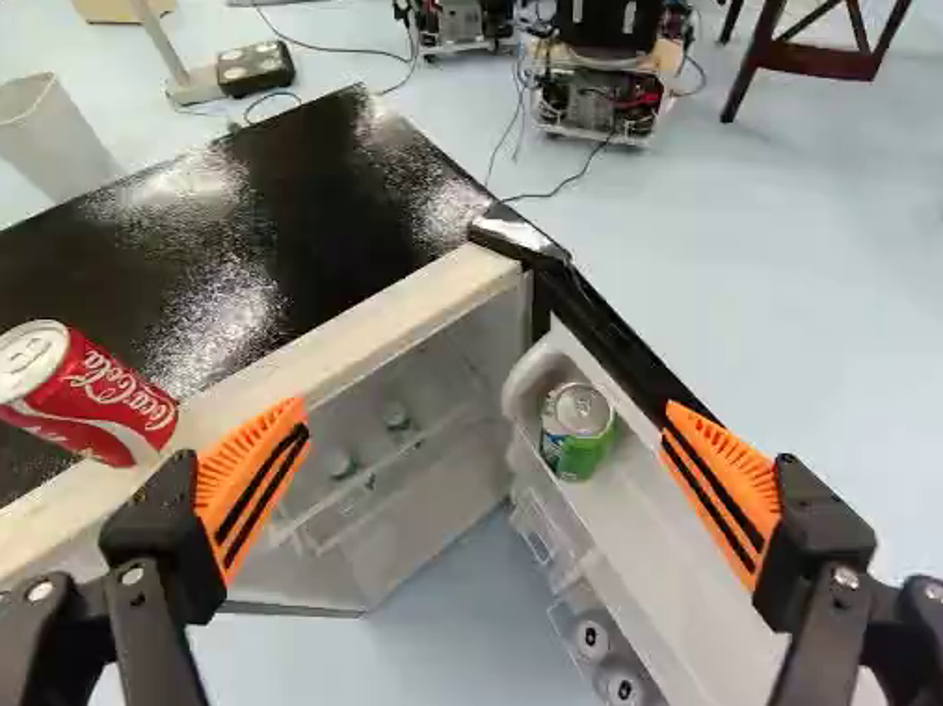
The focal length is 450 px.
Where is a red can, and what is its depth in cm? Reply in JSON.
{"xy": [88, 394], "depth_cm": 25.3}
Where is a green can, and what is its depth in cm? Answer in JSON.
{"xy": [577, 435], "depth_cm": 35.9}
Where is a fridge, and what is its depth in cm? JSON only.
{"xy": [304, 199], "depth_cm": 46.1}
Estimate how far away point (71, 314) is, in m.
0.395
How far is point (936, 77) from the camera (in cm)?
193.4
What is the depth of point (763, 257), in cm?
140.1
